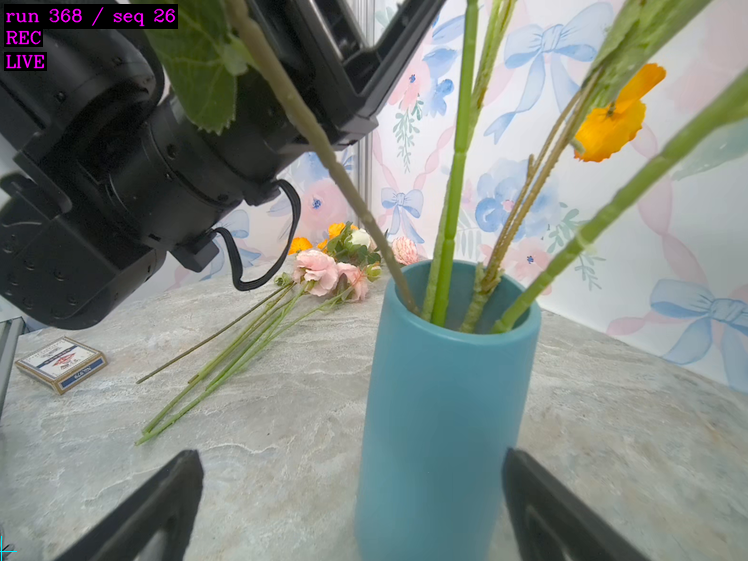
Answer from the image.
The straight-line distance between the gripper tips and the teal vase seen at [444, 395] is 0.06 m.
